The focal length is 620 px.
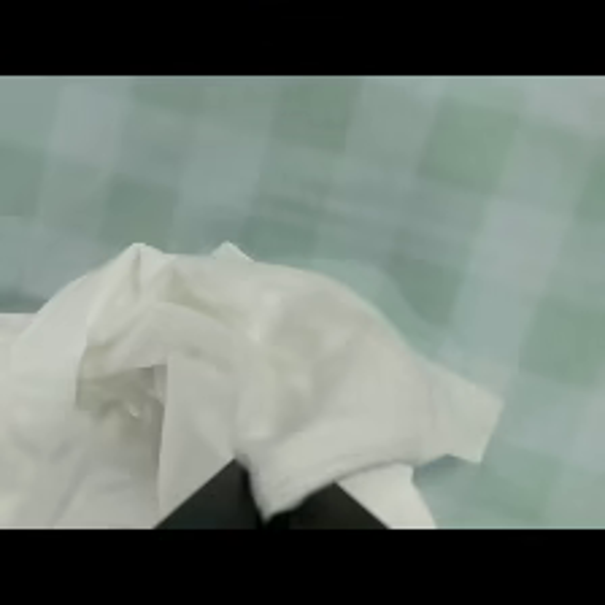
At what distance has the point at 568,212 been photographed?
0.302 meters

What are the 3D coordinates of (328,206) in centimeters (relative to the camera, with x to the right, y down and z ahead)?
(3.4, -6.8, 32.3)

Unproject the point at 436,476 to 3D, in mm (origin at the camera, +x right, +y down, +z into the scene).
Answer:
(95, 77, 339)

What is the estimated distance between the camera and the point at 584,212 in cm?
30.1

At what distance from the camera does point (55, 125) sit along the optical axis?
0.339m

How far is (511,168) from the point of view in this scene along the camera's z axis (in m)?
0.304

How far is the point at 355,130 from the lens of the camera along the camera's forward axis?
0.314 metres

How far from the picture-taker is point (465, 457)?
32.9cm

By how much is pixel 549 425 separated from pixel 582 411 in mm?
17

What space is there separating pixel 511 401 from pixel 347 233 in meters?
0.123

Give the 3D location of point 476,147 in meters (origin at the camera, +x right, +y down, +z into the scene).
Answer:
(0.105, -0.093, 0.305)

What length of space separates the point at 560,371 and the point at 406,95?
6.28 inches

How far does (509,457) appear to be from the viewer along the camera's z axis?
13.03 inches

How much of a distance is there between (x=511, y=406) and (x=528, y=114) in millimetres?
146

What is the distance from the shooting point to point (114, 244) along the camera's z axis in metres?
0.347

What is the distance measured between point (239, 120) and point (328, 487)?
226 mm

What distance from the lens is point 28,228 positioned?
13.96 inches

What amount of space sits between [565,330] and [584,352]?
0.015 metres
